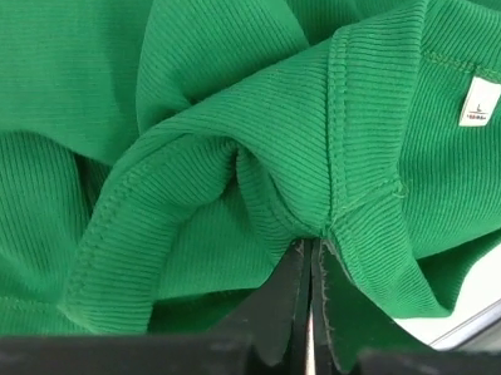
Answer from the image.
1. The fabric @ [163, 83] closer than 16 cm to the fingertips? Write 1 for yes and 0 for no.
1
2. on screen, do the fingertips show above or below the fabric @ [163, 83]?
below
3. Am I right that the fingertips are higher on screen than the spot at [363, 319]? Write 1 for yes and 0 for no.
1
